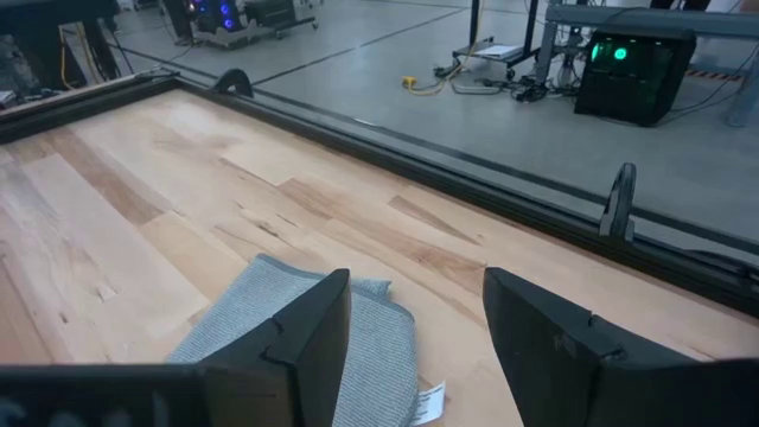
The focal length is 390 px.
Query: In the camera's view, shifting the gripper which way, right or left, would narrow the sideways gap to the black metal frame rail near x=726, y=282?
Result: right
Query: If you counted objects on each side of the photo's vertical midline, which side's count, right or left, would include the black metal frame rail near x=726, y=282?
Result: right
